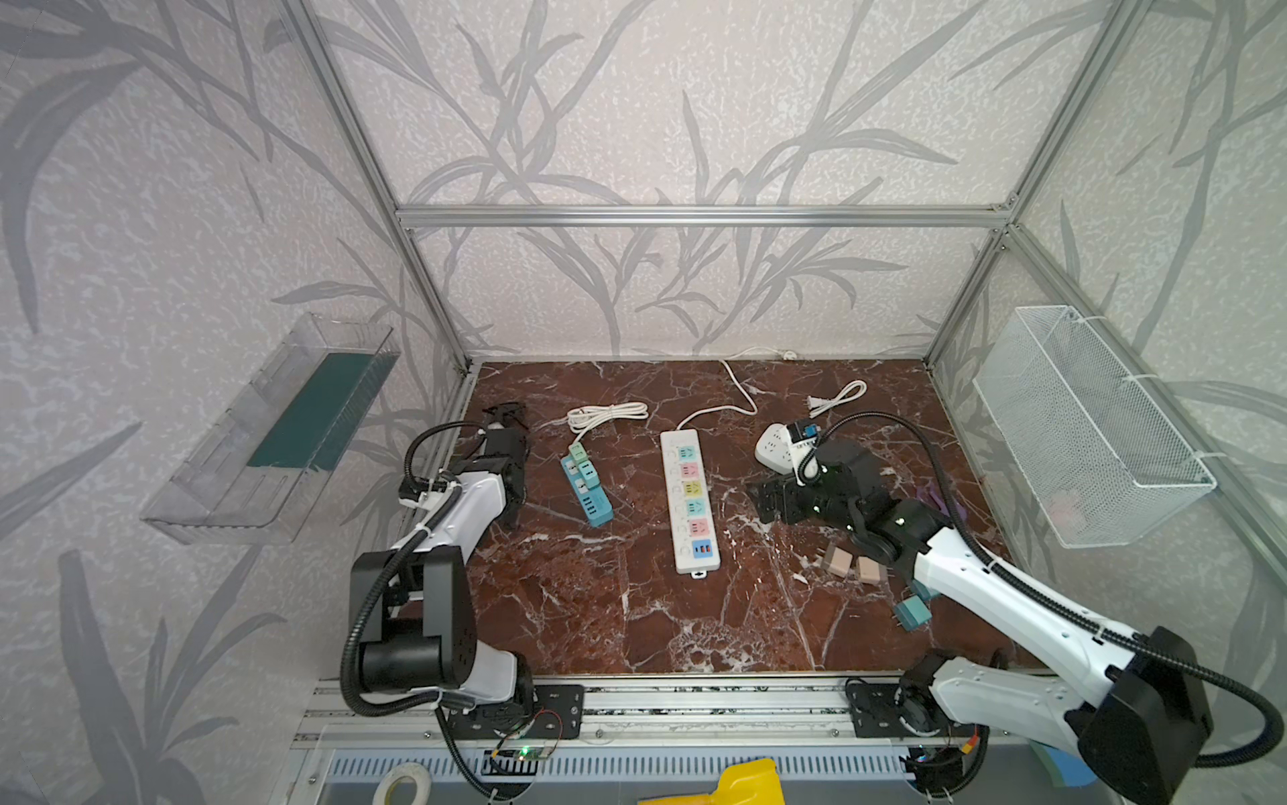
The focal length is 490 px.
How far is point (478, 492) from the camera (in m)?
0.601
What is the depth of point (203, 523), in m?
0.604
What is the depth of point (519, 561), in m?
0.917
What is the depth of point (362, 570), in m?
0.450
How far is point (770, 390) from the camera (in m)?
1.189
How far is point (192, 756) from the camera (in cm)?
58.7
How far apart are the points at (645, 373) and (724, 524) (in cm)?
43.8
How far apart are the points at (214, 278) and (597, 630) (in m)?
0.733
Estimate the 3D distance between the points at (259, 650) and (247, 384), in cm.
36.6
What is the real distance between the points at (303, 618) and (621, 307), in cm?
82.7
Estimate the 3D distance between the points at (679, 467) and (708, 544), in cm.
17.3
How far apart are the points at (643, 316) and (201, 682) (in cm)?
95.1
